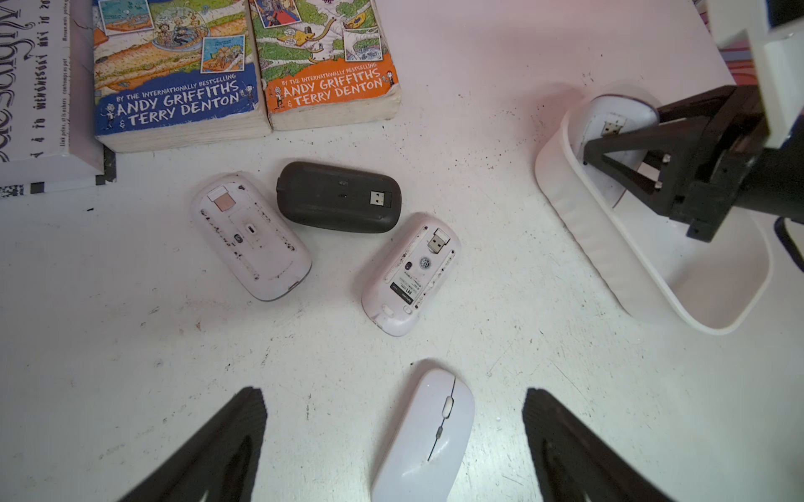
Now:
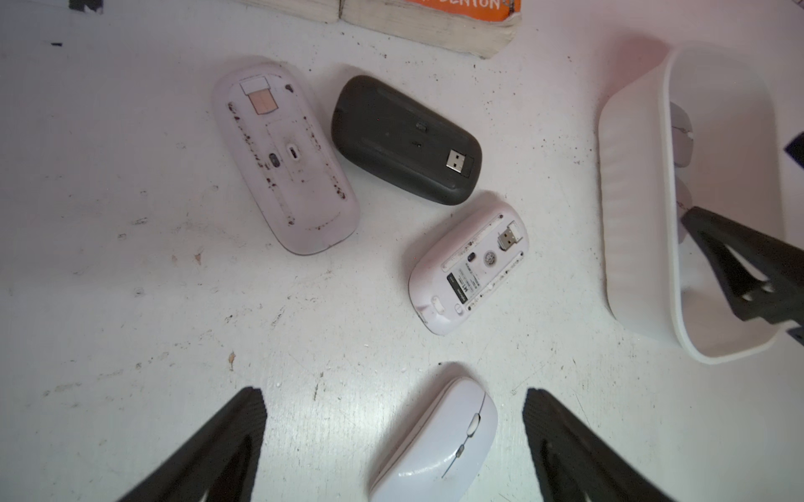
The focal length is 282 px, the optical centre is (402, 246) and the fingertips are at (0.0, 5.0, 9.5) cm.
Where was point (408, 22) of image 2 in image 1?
[320, 117]
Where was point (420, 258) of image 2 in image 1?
[369, 279]
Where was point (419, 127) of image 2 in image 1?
[343, 183]
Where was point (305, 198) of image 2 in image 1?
[264, 257]
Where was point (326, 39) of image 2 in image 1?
[267, 146]
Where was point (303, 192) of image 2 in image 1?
[262, 254]
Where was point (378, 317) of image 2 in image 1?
[348, 336]
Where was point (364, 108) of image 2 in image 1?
[297, 184]
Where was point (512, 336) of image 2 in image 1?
[473, 324]
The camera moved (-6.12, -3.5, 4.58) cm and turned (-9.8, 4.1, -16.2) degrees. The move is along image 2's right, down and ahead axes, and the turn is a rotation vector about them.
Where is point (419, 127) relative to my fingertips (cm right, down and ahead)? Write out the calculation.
In image 1: (343, 183)
Lens distortion: small
Without the rotation = (343, 183) rotated by (9.8, -4.1, 16.2) degrees = (346, 111)
Disparity in x = 346 - 419 = -73 px
Pixels from centre = 346 - 402 = -56 px
Depth = (focal length * move right - pixels from centre * move ahead) / disparity = (282 * (-6.12) - (-56) * 4.58) / (-73) = (-1725.84 - (-256.48)) / (-73) = -1469.36 / (-73) = 20.1 cm
Right of the camera ~ 1.2 cm
Down from the camera ~ -7.9 cm
From the fingertips = (right, down, depth) - fingertips = (1.2, -7.9, 20.1) - (0.0, 5.0, 9.5) = (1.2, -12.9, 10.6) cm
Would closing now pinch that exact spot? no
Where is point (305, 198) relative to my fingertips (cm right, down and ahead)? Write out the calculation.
In image 1: (264, 257)
Lens distortion: small
Without the rotation = (264, 257) rotated by (9.8, -4.1, 16.2) degrees = (245, 164)
Disparity in x = 245 - 305 = -60 px
Pixels from centre = 245 - 402 = -157 px
Depth = (focal length * move right - pixels from centre * move ahead) / disparity = (282 * (-6.12) - (-157) * 4.58) / (-60) = (-1725.84 - (-719.06)) / (-60) = -1006.78 / (-60) = 16.8 cm
Right of the camera ~ -5.8 cm
Down from the camera ~ -2.7 cm
From the fingertips = (right, down, depth) - fingertips = (-5.8, -2.7, 16.8) - (0.0, 5.0, 9.5) = (-5.8, -7.7, 7.3) cm
Would closing now pinch that exact spot? no
